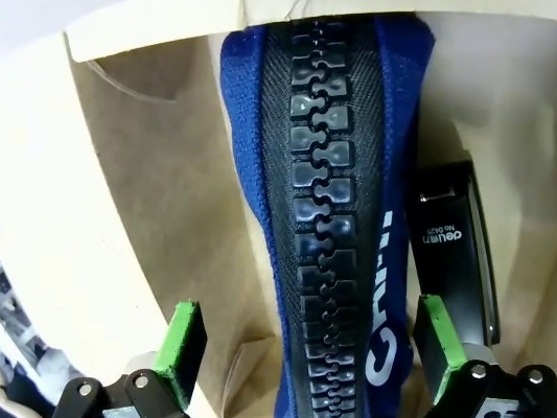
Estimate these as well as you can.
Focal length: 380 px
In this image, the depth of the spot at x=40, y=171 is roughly 16 cm.
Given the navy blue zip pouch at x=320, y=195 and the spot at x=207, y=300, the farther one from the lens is the spot at x=207, y=300.
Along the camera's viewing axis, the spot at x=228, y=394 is 23 cm out.
